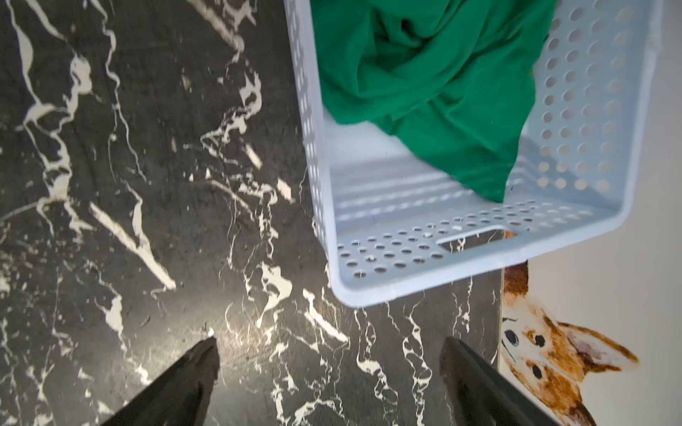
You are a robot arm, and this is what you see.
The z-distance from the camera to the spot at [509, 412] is 6.4 centimeters.
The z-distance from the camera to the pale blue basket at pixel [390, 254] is 18.4 centimeters.
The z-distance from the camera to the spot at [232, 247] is 20.1 centimeters.
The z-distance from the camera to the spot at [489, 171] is 24.5 centimeters.
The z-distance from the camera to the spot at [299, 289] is 22.4 centimeters.
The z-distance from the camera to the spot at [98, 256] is 17.8 centimeters.
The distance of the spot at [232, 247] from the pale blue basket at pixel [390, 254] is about 13.0 centimeters.
